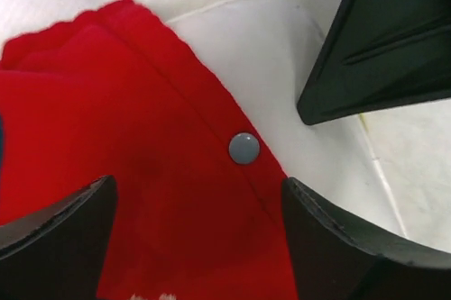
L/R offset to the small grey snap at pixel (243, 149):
Right 2.0 cm.
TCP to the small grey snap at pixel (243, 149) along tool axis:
2.6 cm.
